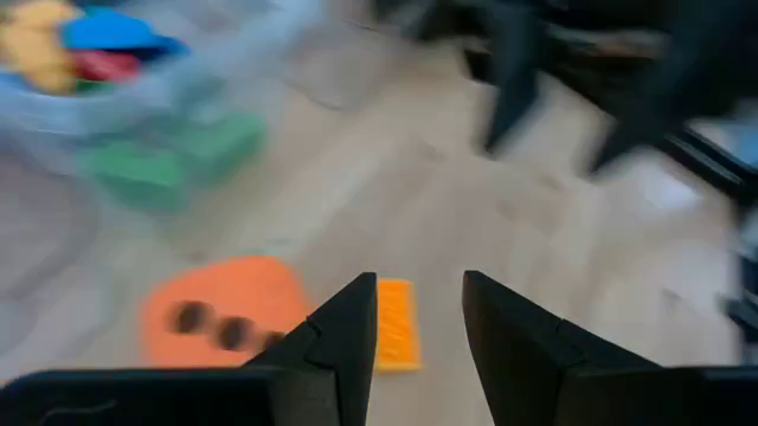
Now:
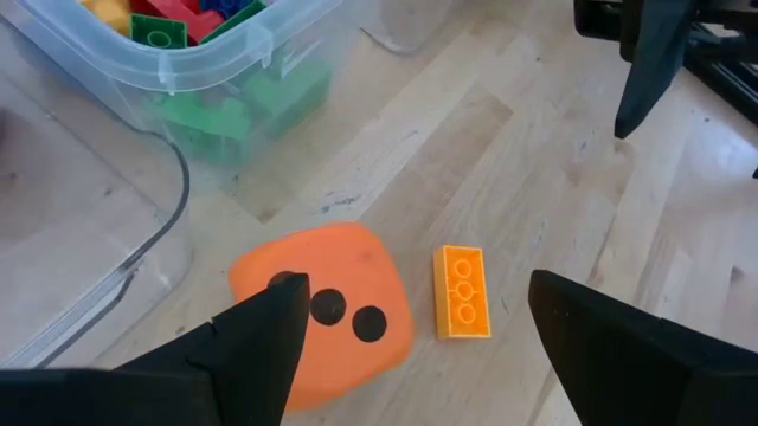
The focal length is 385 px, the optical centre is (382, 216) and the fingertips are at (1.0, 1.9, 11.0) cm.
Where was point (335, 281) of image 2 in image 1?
[240, 308]
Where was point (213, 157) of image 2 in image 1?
[146, 204]
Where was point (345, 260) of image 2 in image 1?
[251, 289]
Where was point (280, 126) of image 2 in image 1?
[212, 174]
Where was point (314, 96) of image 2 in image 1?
[246, 145]
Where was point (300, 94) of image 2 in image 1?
[229, 141]
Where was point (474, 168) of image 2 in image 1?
[408, 209]
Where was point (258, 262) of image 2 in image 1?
[168, 294]
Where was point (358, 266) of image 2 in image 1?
[264, 294]
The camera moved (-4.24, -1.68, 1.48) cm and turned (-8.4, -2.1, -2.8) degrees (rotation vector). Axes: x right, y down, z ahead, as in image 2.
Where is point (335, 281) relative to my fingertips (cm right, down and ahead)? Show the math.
Same point in image 1: (240, 308)
Lens distortion: small
Without the rotation = (240, 308) rotated by (8.4, 2.1, 2.8) degrees = (256, 243)
Shift in x = 256 - 335 = -79 px
Pixels from centre = 256 - 382 = -126 px
Depth = (focal length * move right - pixels from centre * move ahead) / shift = (385 * (-4.24) - (-126) * 1.48) / (-79) = (-1632.4 - (-186.48)) / (-79) = -1445.92 / (-79) = 18.3 cm
Right of the camera = (x - centre x) * depth / focal length = (335 - 382) * 18.3 / 385 = -2.2 cm
Down from the camera = (y - centre y) * depth / focal length = (281 - 216) * 18.3 / 385 = 3.1 cm
Offset = (right, down, depth) - fingertips = (-2.2, 3.1, 18.3) - (1.0, 1.9, 11.0) = (-3.2, 1.2, 7.3) cm
Is that point where the fingertips would close? no
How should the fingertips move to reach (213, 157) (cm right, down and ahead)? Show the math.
Same point in image 1: (146, 204)
Lens distortion: small
Without the rotation = (146, 204) rotated by (8.4, 2.1, 2.8) degrees = (163, 136)
Shift in x = 163 - 213 = -50 px
Pixels from centre = 163 - 382 = -219 px
Depth = (focal length * move right - pixels from centre * move ahead) / shift = (385 * (-4.24) - (-219) * 1.48) / (-50) = (-1632.4 - (-324.12)) / (-50) = -1308.28 / (-50) = 26.2 cm
Right of the camera = (x - centre x) * depth / focal length = (213 - 382) * 26.2 / 385 = -11.5 cm
Down from the camera = (y - centre y) * depth / focal length = (157 - 216) * 26.2 / 385 = -4.0 cm
Offset = (right, down, depth) - fingertips = (-11.5, -4.0, 26.2) - (1.0, 1.9, 11.0) = (-12.5, -5.9, 15.2) cm
Is that point where the fingertips would close? no
